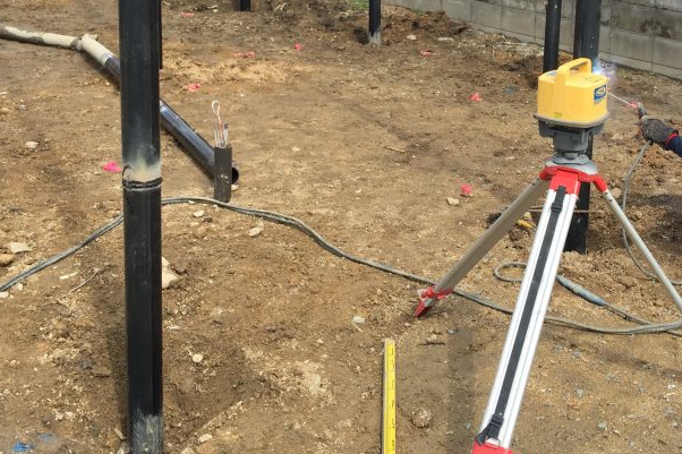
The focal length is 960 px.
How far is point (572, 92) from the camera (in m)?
3.307
